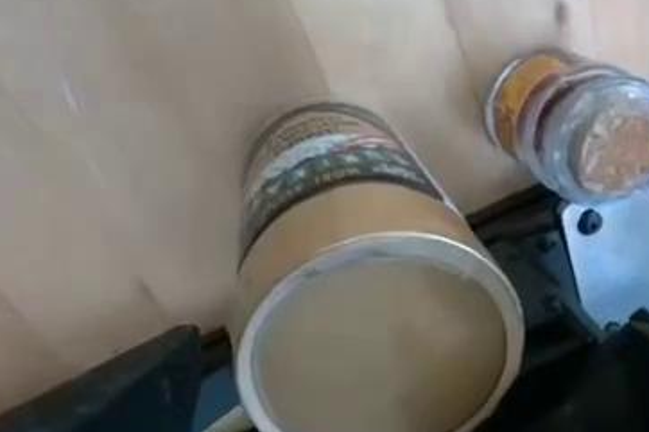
If sunlight bounced off a mirror at the tan cylinder spice near <379, 352> and landed on the small cork-topped jar near <583, 119>, which way in the frame would the reflected light travel, right or left? Format: JSON
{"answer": "right"}
Scanning the picture right to left like Arabic text, which would you reach first, the small cork-topped jar near <583, 119> or the tan cylinder spice near <379, 352>? Format: JSON
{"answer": "the small cork-topped jar"}
Reading the photo row by row from the bottom, which of the tan cylinder spice near <379, 352> or the small cork-topped jar near <583, 119> would you reach first? Format: JSON
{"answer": "the tan cylinder spice"}
